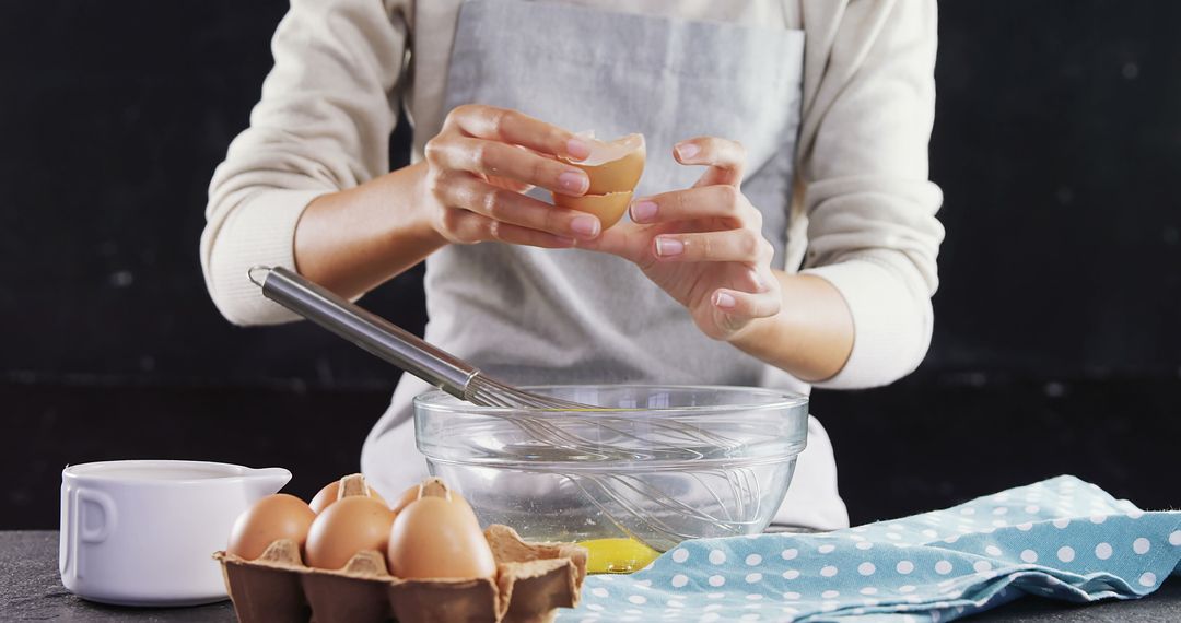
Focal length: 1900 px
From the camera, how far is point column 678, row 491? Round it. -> about 98 cm
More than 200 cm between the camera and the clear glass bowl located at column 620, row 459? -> no
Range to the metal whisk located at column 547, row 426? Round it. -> about 94 cm
